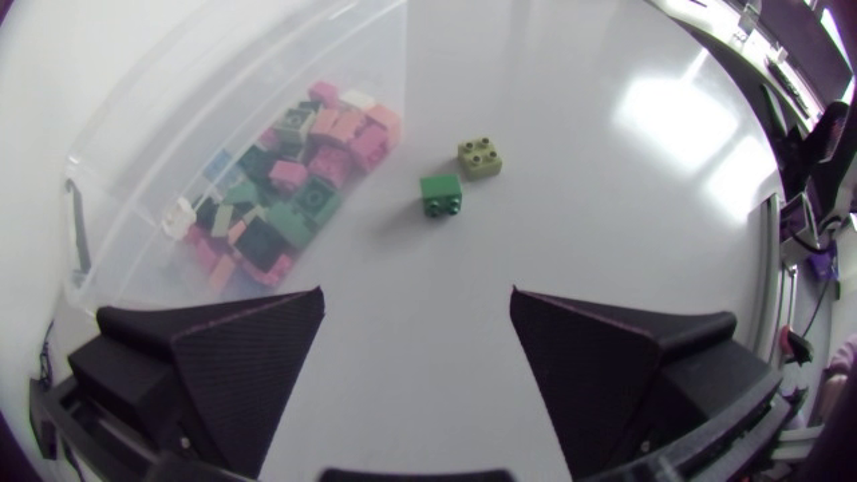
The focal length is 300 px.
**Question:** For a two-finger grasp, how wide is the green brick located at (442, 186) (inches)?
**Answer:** The green brick located at (442, 186): about 1.2 inches.

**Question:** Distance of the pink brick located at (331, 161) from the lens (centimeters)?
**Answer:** I'd say 21.5 centimeters.

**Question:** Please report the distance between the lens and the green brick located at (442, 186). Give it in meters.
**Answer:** Looks like 0.238 meters.

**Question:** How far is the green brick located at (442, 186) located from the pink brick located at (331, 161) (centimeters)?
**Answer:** The distance is about 8.8 centimeters.

